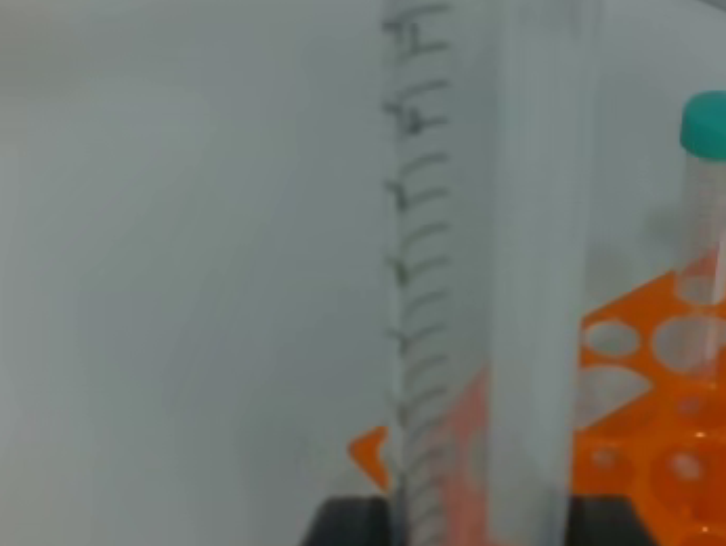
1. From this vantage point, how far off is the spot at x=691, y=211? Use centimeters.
Looks like 35.4 cm.
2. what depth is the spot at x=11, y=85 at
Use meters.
0.594 m from the camera.
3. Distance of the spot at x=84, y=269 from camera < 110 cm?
Yes.
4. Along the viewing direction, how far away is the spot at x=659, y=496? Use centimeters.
Looks like 31.1 cm.
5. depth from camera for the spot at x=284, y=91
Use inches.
The camera is 22.7 in from the spot at x=284, y=91.
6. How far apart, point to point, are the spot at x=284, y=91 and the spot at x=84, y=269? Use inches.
Around 5.5 in.
